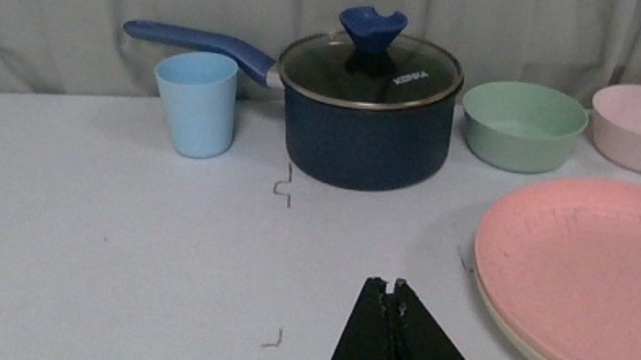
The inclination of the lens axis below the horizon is 34°.
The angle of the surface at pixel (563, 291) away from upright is 88°.
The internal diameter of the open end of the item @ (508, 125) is 4.4 in.
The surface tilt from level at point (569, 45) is 85°.
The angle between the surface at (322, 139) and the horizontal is 84°.
